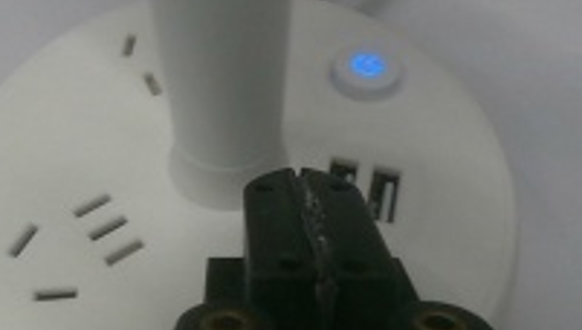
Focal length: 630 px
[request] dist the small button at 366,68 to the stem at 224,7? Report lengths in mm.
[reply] 61 mm
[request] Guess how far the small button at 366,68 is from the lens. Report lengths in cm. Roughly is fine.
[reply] 14 cm
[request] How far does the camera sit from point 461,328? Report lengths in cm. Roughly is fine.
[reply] 7 cm
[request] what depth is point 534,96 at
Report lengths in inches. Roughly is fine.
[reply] 7 in
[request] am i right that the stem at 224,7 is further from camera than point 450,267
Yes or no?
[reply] no
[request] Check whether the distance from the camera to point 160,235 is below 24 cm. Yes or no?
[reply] yes
